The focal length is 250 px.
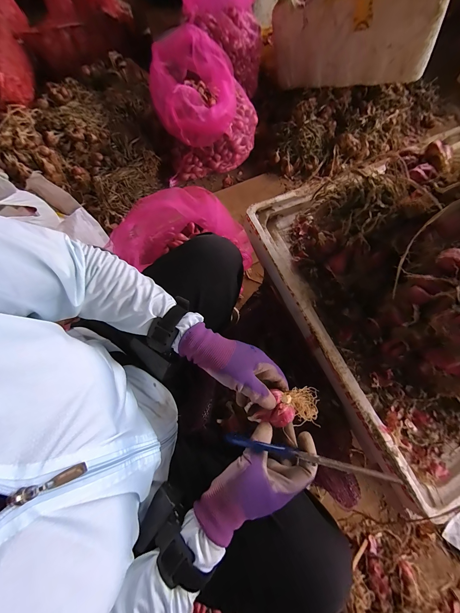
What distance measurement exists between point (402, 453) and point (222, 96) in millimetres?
1014

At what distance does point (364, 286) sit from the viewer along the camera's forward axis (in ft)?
1.492

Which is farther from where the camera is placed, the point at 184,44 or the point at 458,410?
the point at 184,44

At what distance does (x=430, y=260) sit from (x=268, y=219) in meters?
0.270

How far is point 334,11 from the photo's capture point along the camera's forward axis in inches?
34.04

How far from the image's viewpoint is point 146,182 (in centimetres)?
93.4

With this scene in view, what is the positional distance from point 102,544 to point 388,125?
4.746 feet

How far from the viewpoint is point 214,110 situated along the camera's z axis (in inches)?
31.58

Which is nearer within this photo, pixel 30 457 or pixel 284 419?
pixel 30 457

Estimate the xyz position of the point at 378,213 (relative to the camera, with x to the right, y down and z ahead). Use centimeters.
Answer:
(23.2, -14.5, 38.8)

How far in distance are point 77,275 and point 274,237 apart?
0.345 meters

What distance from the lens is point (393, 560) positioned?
61.8 centimetres

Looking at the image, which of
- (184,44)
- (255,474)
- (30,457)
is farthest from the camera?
(184,44)

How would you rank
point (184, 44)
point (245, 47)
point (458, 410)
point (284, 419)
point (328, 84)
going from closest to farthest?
point (284, 419) < point (458, 410) < point (184, 44) < point (245, 47) < point (328, 84)

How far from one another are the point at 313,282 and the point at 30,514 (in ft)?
1.508

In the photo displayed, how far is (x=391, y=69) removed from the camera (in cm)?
93.8

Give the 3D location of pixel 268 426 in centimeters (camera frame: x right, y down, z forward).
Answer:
(5.0, 15.6, 32.2)

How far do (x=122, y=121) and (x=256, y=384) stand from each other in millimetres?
1117

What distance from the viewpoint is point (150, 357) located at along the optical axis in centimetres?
34.4

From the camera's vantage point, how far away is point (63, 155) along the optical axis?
2.889 feet

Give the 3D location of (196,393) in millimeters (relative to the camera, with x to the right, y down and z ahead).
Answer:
(-64, 168, 477)

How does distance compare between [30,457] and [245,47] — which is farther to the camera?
[245,47]

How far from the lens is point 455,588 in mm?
619
